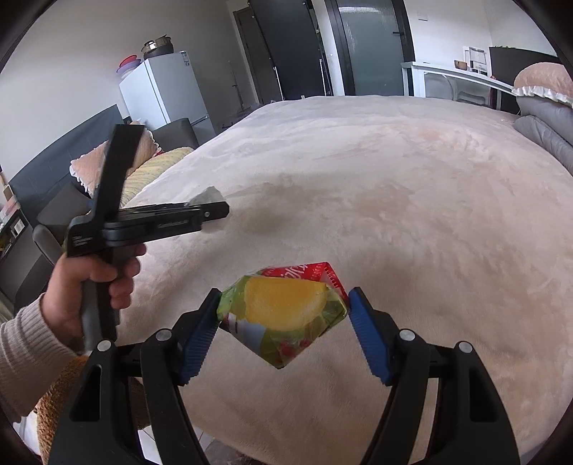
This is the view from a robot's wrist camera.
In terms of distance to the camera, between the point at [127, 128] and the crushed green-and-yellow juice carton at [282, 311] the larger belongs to the point at [127, 128].
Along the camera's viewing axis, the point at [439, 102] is 0.76 m out.
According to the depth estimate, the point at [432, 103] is 0.73 m from the camera.
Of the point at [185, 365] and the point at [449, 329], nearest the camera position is the point at [185, 365].
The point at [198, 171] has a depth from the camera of 0.56 m.
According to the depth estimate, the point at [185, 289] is 0.25 m from the camera.
